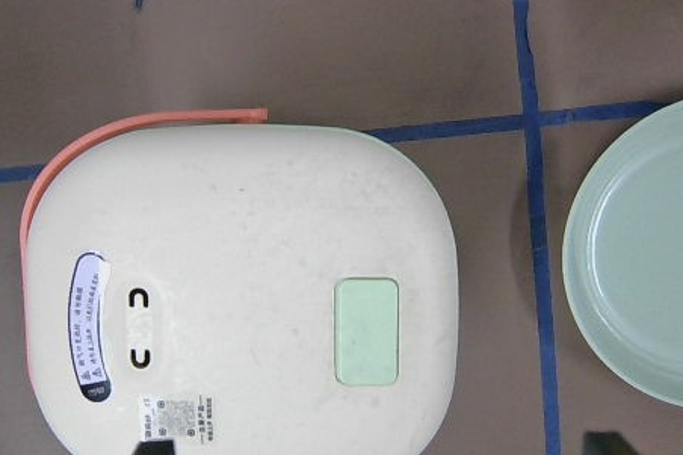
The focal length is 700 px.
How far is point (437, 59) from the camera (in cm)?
45.3
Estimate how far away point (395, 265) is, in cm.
28.5
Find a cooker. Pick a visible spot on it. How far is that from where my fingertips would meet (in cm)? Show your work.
Where the fingertips would meet: pixel (375, 452), depth ≈ 16.0 cm
Cooker: pixel (247, 306), depth ≈ 28.7 cm
Forward = object depth - fingertip depth = 28.7 - 16.0 = 12.7 cm
Right of the fingertips ≈ -4.3 cm
Down from the fingertips ≈ -1.4 cm
Straight-line distance = sqrt(forward^2 + right^2 + down^2) = sqrt(12.7^2 + (-4.3)^2 + (-1.4)^2) = 13.5 cm
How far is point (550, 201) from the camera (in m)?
0.457
